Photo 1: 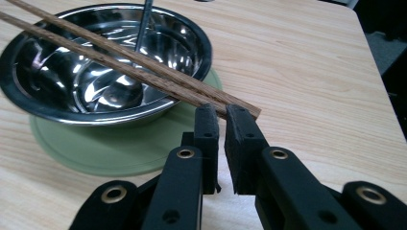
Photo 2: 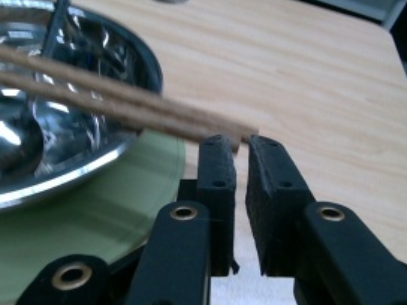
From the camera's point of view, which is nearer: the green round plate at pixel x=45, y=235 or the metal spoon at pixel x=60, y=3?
the green round plate
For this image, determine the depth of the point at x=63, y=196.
roughly 14.9 cm
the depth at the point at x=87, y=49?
roughly 17.4 cm
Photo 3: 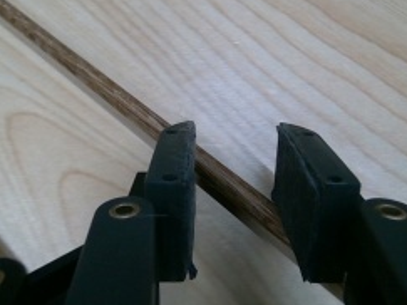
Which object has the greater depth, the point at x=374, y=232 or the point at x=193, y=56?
the point at x=193, y=56
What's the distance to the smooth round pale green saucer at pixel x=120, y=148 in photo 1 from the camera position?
roughly 14.9 cm
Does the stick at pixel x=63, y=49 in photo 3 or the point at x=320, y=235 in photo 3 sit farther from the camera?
the stick at pixel x=63, y=49 in photo 3
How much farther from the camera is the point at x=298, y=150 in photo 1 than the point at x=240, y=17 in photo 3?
2.6 cm
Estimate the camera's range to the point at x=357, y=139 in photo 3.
roughly 11.8 cm
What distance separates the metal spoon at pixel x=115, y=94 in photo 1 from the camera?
roughly 17.0 cm
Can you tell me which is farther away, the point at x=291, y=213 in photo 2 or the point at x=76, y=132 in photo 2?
the point at x=76, y=132 in photo 2
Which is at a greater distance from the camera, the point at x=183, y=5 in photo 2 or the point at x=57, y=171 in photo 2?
the point at x=183, y=5 in photo 2
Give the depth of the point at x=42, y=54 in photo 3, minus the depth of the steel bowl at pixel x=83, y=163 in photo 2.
2.6 cm
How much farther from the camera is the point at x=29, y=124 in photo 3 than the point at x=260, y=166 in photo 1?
4.8 cm
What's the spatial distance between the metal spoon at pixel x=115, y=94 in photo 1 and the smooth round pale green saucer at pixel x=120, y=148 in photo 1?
roughly 4.7 cm
